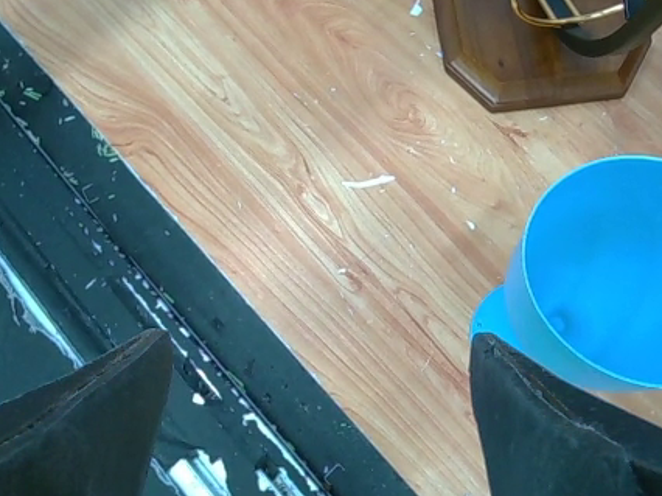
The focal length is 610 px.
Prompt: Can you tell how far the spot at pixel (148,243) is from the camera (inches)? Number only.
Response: 16.4

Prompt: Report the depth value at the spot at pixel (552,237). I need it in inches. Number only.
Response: 10.3

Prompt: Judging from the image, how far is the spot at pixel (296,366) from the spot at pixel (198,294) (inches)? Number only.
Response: 3.2

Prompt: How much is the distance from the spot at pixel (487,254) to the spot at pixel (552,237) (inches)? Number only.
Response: 4.6

